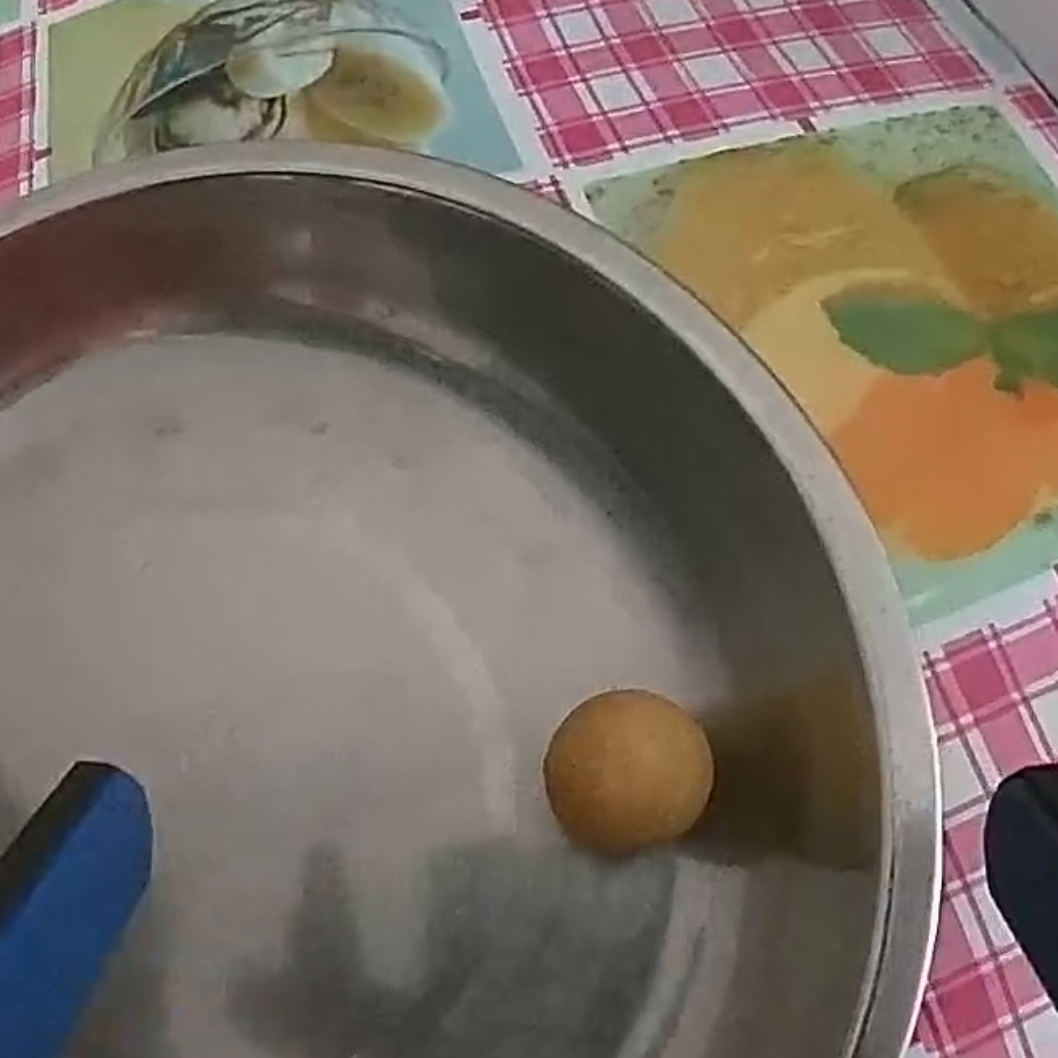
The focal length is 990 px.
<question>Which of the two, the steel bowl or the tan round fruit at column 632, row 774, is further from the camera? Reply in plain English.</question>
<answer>The steel bowl is deeper.</answer>
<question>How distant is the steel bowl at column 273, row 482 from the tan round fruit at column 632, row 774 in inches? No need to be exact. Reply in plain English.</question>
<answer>Roughly 3 inches in a straight line.</answer>
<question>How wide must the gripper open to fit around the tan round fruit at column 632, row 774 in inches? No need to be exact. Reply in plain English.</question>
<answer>1 inch or so.</answer>
